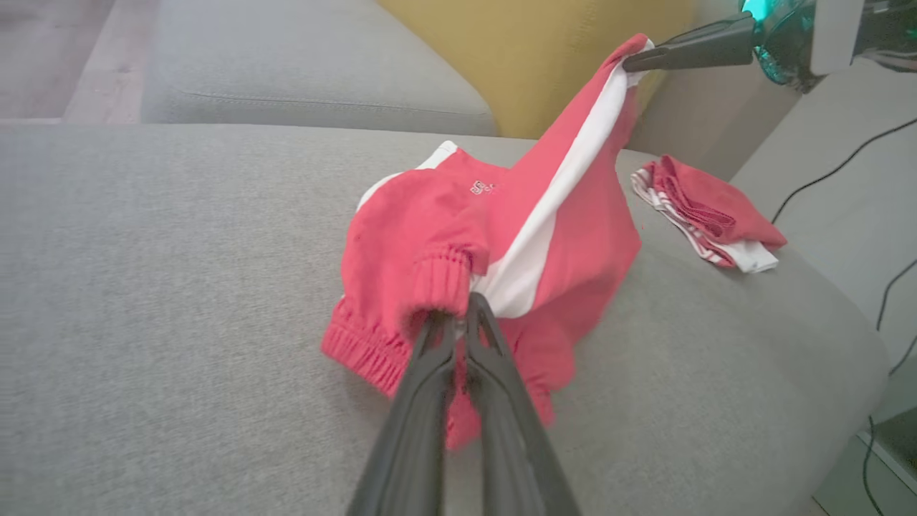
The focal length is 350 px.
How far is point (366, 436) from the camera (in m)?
0.167
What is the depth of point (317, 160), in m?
0.312
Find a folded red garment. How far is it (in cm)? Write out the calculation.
Position in the image: (706, 216)
Opposite edges: (656, 161), (767, 269)
Size in the image = sqrt((767 - 656)^2 + (269 - 161)^2) = 155 px
Physical size: about 18.2 cm
Depth = focal length * physical size / size in the image = 350 * 18.2 / 155 = 41.1 cm
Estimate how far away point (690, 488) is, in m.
0.208
